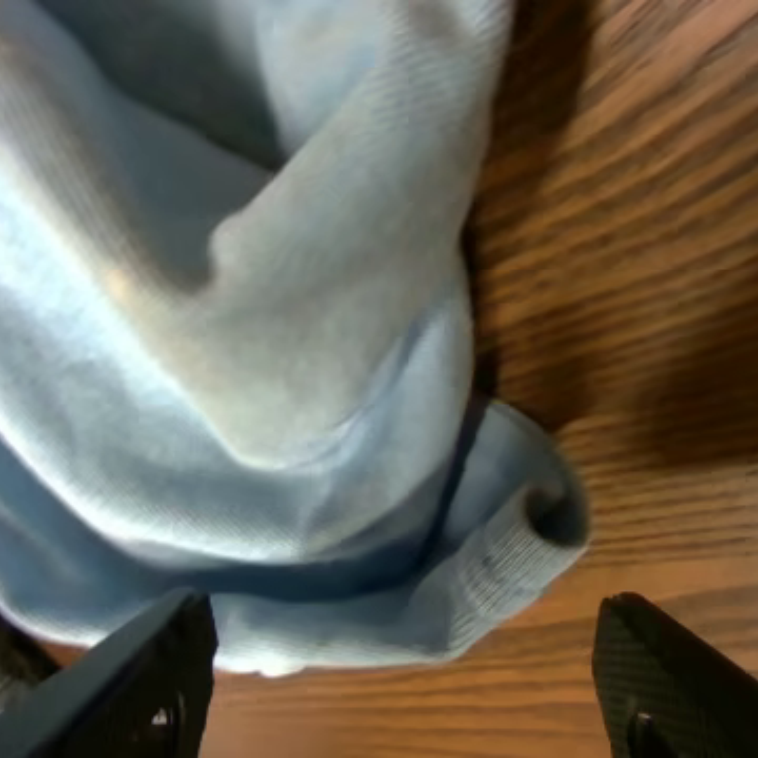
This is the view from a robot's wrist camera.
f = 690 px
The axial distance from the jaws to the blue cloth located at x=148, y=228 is 19 millimetres.
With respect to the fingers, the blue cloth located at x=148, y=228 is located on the left.
